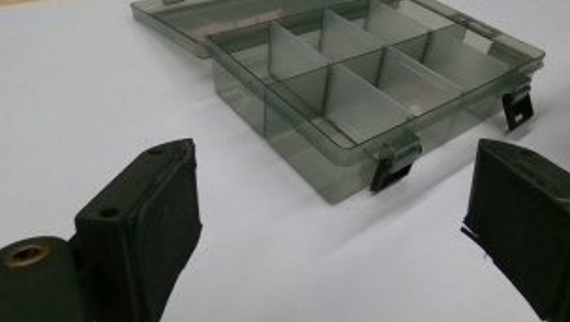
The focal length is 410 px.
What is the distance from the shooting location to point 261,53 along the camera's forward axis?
11.48 inches

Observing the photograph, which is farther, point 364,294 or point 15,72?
point 15,72

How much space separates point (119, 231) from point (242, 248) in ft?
0.418

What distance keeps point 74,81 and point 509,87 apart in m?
0.290

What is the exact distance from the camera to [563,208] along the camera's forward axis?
7.4 cm

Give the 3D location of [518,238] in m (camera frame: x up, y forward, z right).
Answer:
(-0.017, 0.087, 0.052)

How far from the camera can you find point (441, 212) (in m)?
0.216

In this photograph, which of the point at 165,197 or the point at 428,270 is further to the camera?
the point at 428,270

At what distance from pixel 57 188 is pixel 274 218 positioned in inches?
4.43

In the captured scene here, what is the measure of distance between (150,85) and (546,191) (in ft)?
0.858

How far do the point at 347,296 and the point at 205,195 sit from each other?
3.54 inches

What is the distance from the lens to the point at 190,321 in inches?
6.52

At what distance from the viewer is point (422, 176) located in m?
0.236

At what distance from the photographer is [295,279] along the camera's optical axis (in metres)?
0.181

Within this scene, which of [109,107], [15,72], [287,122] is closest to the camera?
[287,122]

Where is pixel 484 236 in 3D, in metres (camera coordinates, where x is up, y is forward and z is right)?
(-0.019, 0.099, 0.050)

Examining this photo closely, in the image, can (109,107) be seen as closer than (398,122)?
No

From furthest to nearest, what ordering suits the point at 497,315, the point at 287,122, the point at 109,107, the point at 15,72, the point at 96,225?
the point at 15,72 → the point at 109,107 → the point at 287,122 → the point at 497,315 → the point at 96,225

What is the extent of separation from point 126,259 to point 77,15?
352 mm

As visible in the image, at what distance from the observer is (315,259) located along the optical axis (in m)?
0.190

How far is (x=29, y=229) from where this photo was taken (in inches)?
7.64

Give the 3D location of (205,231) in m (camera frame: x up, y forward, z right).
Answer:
(-0.034, 0.199, -0.038)

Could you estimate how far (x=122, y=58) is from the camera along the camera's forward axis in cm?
31.2
